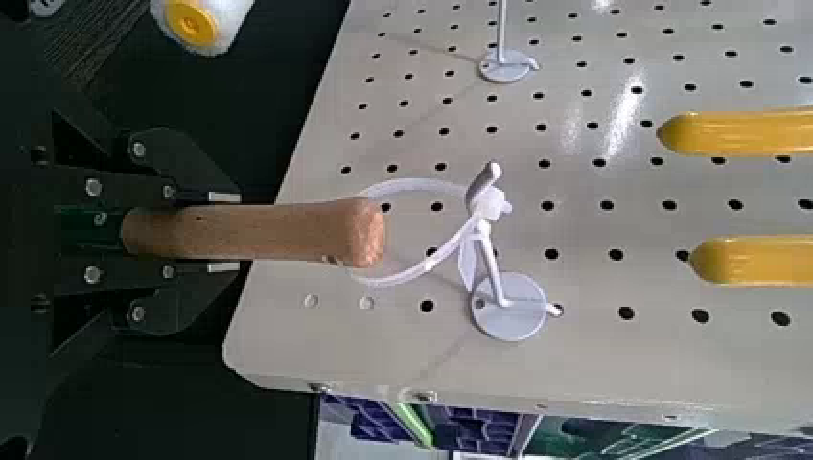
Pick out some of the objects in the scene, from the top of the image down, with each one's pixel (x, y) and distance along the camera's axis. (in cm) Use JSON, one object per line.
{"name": "white plastic hook stand", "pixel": [501, 64], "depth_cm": 28.0}
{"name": "yellow handle", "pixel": [785, 131], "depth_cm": 10.7}
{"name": "yellow handle", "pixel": [787, 261], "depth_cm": 9.1}
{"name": "white plastic hook stand", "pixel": [509, 305], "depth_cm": 18.4}

